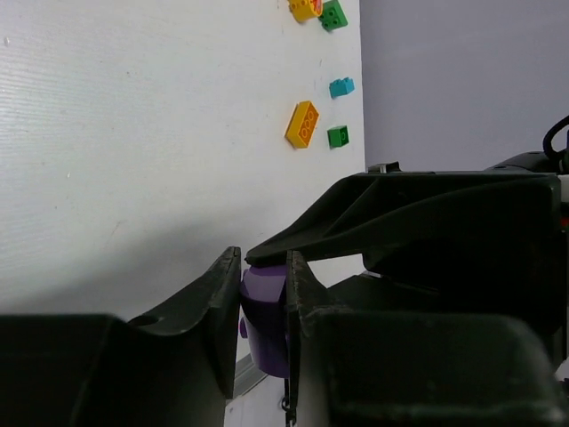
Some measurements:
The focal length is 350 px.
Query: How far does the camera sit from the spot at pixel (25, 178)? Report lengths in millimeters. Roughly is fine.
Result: around 255 mm
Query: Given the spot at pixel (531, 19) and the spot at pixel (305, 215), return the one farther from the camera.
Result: the spot at pixel (531, 19)
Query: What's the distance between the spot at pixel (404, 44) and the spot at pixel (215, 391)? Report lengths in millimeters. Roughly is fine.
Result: around 774 mm
